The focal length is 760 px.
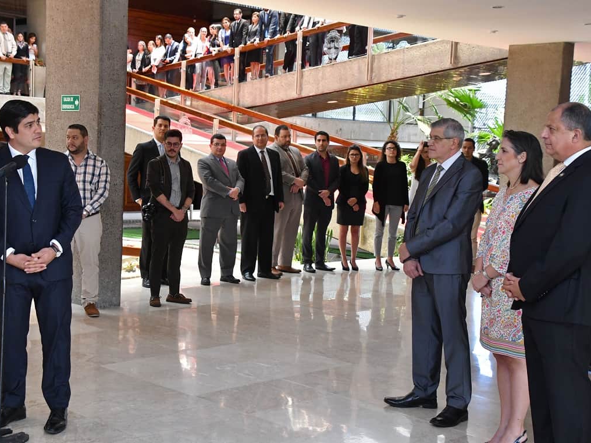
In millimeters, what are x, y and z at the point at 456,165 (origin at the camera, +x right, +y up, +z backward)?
(927, 324, -4383)

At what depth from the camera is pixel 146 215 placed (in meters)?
7.65

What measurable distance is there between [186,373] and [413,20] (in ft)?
19.1

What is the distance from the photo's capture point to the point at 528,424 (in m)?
4.45

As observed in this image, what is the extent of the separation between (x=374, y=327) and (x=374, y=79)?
817 centimetres

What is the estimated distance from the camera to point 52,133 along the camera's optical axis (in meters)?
7.43

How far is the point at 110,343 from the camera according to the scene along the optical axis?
5.94 metres

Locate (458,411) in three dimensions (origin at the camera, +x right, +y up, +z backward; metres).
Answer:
(0.93, -1.09, -4.36)

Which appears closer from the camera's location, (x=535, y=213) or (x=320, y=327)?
(x=535, y=213)

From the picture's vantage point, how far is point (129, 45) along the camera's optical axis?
973 inches

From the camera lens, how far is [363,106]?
27.0m

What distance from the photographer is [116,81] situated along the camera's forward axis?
23.6ft

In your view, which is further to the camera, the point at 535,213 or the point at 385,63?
the point at 385,63

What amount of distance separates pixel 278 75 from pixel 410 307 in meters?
9.40

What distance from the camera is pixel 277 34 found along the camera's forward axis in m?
16.4

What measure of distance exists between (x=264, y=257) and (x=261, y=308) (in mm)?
1880

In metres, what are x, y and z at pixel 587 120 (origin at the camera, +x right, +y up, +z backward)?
(1.22, 0.42, -3.19)

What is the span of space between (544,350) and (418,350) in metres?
1.48

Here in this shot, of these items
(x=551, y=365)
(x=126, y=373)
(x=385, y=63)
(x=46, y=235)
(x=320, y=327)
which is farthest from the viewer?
(x=385, y=63)

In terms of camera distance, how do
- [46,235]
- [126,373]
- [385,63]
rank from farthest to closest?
[385,63], [126,373], [46,235]

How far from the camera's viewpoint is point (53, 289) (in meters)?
3.95

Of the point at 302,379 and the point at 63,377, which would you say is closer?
the point at 63,377

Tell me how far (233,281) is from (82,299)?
2.32 metres
